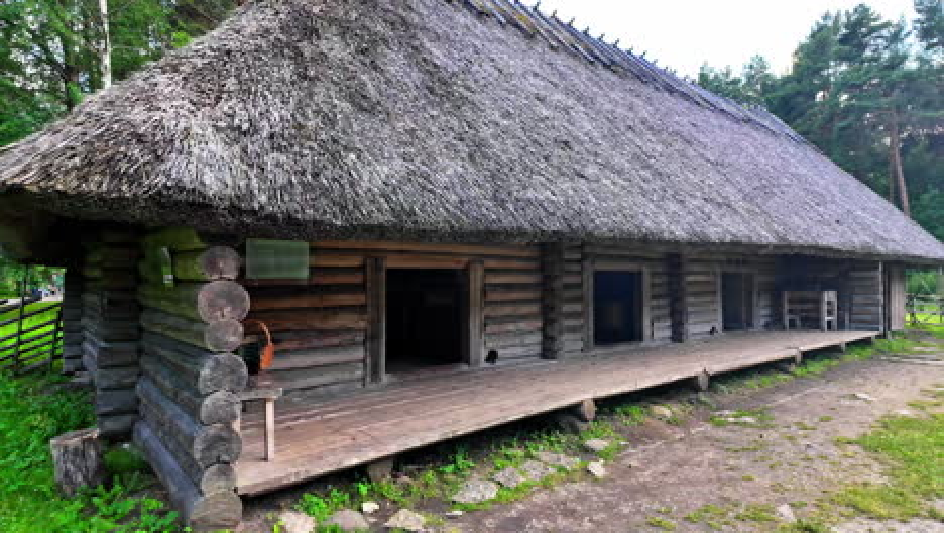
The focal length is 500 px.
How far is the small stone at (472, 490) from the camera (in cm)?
391.3
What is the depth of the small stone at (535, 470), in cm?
436.3
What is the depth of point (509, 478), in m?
4.164
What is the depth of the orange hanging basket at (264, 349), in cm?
386.7
